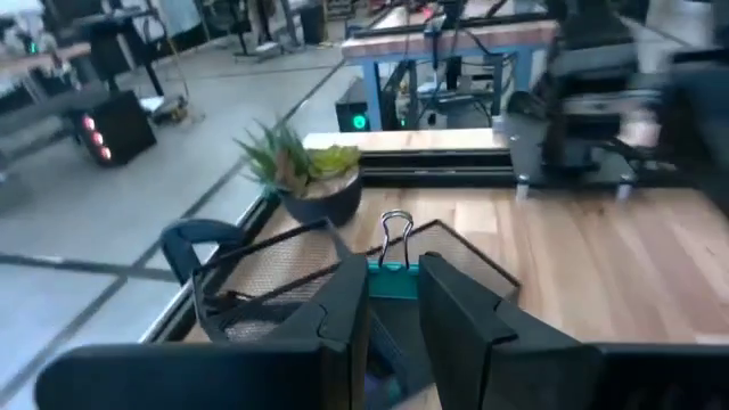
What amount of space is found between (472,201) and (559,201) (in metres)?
0.096

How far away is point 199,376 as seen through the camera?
0.117ft

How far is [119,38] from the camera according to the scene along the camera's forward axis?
3.254 m

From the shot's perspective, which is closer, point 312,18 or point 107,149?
point 107,149

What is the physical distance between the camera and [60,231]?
2.175m

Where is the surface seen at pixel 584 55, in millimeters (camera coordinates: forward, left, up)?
(340, -203, 143)

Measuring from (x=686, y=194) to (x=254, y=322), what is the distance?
0.452 metres

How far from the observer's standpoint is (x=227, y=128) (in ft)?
10.628

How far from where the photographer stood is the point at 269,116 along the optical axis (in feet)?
10.955

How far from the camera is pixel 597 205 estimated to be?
39.9 cm

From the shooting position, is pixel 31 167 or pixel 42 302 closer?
pixel 42 302

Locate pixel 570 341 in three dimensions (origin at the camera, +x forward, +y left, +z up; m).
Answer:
(0.060, -0.033, -0.022)

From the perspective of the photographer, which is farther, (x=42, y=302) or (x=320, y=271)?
(x=42, y=302)

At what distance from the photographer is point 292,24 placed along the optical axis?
500.9 cm

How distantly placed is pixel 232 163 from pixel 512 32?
80.39 inches

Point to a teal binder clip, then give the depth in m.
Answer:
(393,277), 0.099 m

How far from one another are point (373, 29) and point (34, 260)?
2.132 m

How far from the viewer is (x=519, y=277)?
0.332m
